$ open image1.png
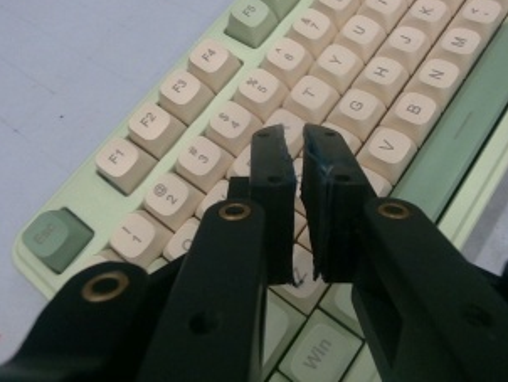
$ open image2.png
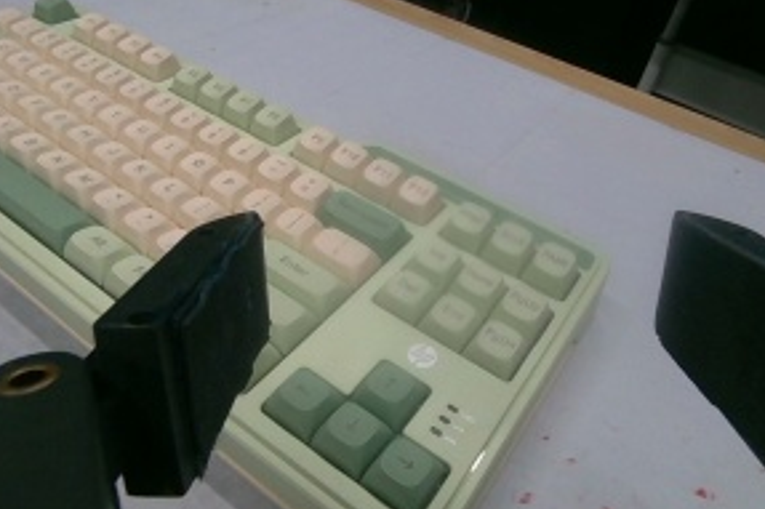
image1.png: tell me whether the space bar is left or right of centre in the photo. right
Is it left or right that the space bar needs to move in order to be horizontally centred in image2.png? right
